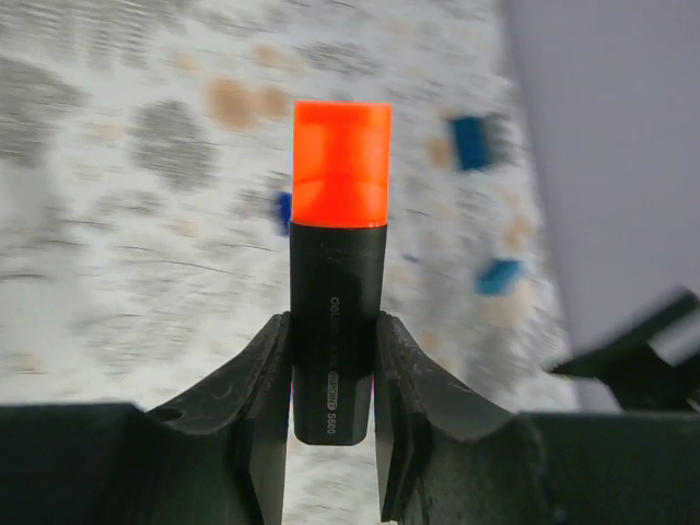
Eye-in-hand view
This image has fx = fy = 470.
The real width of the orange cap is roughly 1.0 inches.
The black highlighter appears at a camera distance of 5.2 inches.
